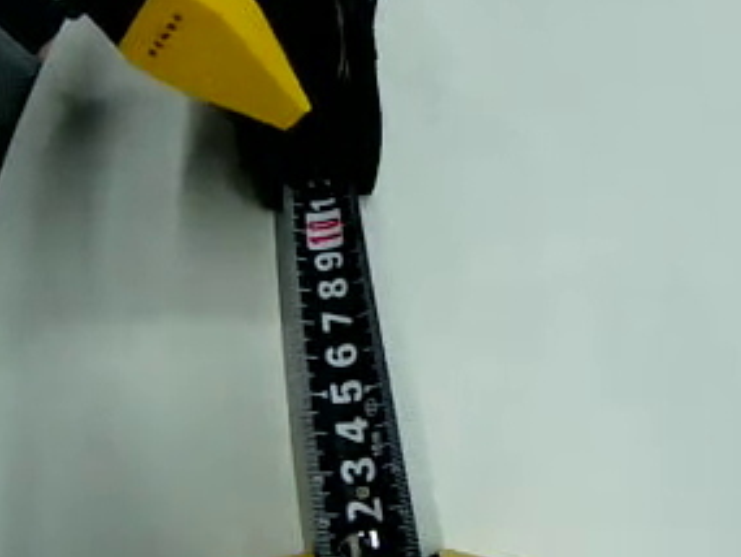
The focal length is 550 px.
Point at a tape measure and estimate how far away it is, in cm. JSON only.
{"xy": [347, 428], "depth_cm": 13.0}
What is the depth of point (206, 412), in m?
0.148
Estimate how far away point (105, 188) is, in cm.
19.1
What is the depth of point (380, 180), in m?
0.185
